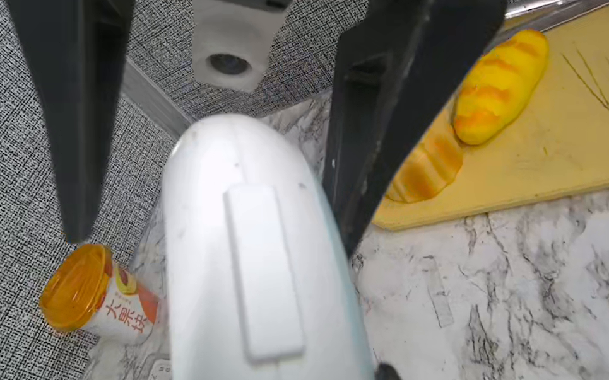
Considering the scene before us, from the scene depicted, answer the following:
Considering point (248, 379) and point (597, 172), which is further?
point (597, 172)

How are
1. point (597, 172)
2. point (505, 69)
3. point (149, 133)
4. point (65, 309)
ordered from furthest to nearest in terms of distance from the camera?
point (149, 133) → point (65, 309) → point (505, 69) → point (597, 172)

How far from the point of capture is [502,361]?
12.07 inches

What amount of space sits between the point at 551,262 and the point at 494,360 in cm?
7.7

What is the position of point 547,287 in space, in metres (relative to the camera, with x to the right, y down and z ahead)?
(0.168, 0.062, 0.316)

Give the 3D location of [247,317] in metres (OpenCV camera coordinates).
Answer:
(-0.010, 0.019, 0.072)

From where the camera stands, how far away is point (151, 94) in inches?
27.89

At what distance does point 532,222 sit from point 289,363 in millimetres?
323

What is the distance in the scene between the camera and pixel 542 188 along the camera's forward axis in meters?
0.350

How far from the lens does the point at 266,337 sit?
0.072 metres

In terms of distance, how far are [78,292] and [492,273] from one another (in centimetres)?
40.7

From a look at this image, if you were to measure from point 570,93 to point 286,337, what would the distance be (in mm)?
399

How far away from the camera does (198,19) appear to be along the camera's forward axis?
0.134 metres

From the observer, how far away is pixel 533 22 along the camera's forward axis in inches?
16.87

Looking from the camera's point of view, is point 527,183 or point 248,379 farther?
point 527,183

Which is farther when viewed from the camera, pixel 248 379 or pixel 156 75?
pixel 156 75

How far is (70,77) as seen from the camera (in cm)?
8.9

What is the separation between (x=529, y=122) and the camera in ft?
1.263

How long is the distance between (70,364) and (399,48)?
615mm

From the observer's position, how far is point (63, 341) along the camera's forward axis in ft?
1.883

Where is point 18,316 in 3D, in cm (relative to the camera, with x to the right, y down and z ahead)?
(-36.7, 15.0, 53.3)

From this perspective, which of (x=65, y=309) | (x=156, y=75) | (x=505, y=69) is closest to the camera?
(x=505, y=69)
